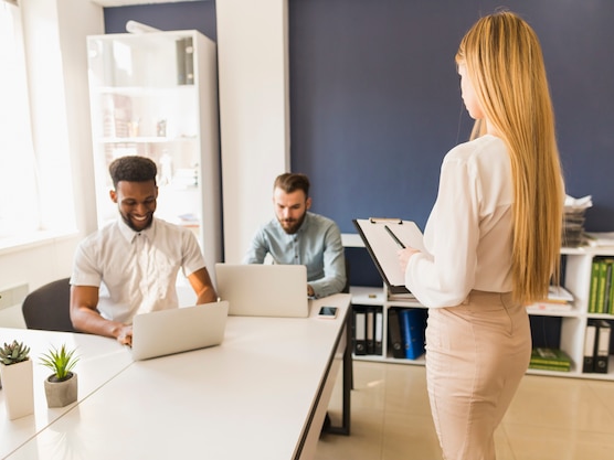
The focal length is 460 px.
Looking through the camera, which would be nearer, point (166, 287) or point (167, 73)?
point (166, 287)

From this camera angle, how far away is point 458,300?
1.20 metres

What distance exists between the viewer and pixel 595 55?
3.10 m

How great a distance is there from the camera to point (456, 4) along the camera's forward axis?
10.6 feet

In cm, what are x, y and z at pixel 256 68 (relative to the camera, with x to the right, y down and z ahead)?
(-36, -117, 335)

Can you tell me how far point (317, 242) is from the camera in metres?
2.62

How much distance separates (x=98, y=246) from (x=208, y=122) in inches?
65.3

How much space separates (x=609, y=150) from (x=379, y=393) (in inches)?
89.1

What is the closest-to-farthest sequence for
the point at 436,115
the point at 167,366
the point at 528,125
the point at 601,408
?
the point at 528,125 < the point at 167,366 < the point at 601,408 < the point at 436,115

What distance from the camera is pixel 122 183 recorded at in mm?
1914

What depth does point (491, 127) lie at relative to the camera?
1.20 metres

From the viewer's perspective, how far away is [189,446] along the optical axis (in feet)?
3.56

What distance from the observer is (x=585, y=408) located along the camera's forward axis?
2.69 metres

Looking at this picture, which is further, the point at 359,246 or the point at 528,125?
the point at 359,246

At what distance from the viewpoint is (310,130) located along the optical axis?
3.57 meters

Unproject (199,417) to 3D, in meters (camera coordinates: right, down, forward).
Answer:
(-0.28, 0.49, 1.20)

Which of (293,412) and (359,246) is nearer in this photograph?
(293,412)

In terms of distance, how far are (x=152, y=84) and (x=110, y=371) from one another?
2657 mm

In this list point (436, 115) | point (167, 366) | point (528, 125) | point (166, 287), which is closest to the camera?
point (528, 125)

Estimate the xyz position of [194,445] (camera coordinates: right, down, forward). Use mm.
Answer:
(-263, 506, 1088)

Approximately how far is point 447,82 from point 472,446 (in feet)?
8.86

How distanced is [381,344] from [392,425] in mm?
812

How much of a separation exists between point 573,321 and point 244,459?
2.89 meters
